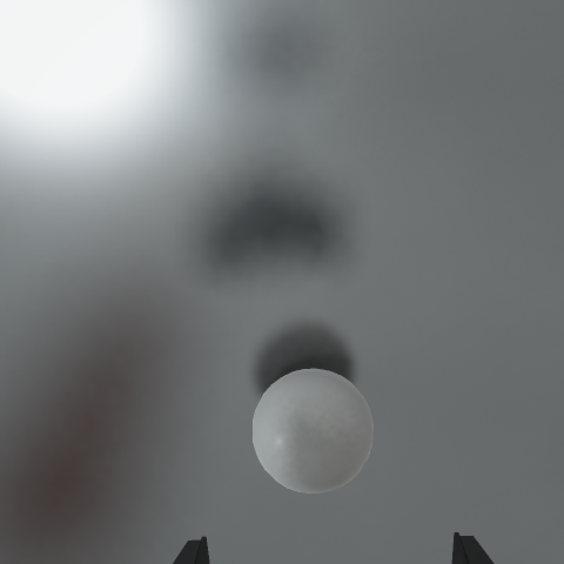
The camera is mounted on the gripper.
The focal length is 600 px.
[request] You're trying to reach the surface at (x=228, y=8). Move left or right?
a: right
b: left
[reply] b: left
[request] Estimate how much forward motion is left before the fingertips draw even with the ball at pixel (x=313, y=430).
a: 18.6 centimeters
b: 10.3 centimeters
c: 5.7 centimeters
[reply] c: 5.7 centimeters
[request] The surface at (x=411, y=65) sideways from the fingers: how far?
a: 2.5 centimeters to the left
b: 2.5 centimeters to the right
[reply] b: 2.5 centimeters to the right
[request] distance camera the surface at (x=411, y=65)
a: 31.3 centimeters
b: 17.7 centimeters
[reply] b: 17.7 centimeters
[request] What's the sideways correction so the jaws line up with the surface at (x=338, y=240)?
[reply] 0.5 centimeters to the right.
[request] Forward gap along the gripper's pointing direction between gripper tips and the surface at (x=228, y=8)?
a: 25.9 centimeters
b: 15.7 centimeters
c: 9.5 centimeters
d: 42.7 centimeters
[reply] c: 9.5 centimeters
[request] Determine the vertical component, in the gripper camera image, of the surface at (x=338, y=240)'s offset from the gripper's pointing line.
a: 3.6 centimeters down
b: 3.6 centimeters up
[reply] b: 3.6 centimeters up
